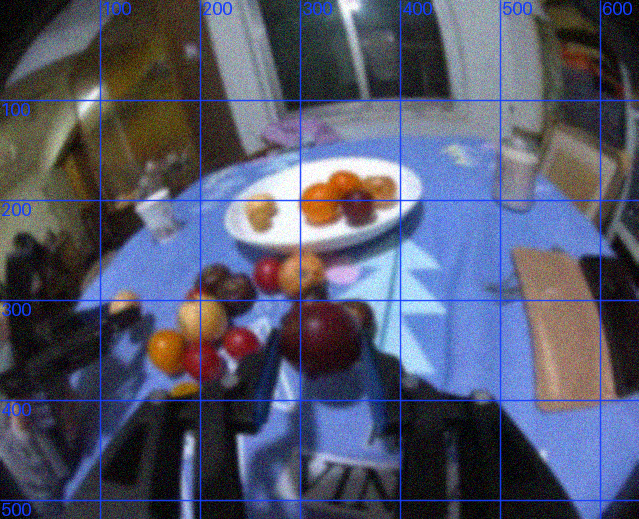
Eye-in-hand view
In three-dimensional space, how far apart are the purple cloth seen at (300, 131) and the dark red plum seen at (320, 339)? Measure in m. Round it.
1.17m
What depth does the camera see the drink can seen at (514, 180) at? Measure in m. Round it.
0.23m
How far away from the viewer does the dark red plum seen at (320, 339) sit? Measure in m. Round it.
0.11m
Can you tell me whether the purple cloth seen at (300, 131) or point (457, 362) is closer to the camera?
point (457, 362)
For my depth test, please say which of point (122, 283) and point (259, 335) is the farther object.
point (122, 283)
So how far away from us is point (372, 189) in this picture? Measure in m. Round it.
0.27m
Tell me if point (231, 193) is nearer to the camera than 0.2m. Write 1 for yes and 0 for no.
0
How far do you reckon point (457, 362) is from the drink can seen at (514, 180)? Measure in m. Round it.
0.25m
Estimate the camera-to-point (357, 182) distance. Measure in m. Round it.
0.29m
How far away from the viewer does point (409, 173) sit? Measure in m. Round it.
0.30m
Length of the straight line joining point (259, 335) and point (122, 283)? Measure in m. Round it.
0.31m
